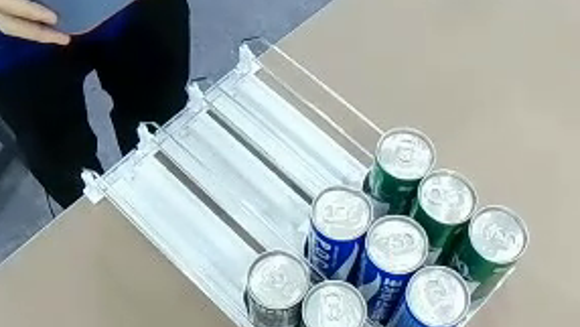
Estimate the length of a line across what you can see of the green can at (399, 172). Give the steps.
Physical size ≈ 4.3 cm
Edge pixels: (373, 163), (421, 180)
Size in the image = √((421 − 373)² + (180 − 163)²) = 51 px
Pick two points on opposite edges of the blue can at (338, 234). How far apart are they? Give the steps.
Physical size ≈ 4.3 cm
Edge pixels: (311, 232), (364, 236)
Size in the image = √((364 − 311)² + (236 − 232)²) = 53 px
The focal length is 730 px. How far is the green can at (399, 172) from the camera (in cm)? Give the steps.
Depth = focal length × physical size / size in the image = 730 × 4.3 / 51 = 61.5 cm
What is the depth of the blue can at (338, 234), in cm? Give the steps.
Depth = focal length × physical size / size in the image = 730 × 4.3 / 53 = 59.2 cm
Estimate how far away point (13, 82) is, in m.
0.939
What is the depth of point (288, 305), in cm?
58.4
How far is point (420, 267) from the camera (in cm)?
57.4
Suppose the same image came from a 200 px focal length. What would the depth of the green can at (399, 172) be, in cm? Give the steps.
Depth = focal length × physical size / size in the image = 200 × 4.3 / 51 = 16.9 cm
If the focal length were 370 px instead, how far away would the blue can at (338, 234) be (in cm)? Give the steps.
Depth = focal length × physical size / size in the image = 370 × 4.3 / 53 = 30.0 cm
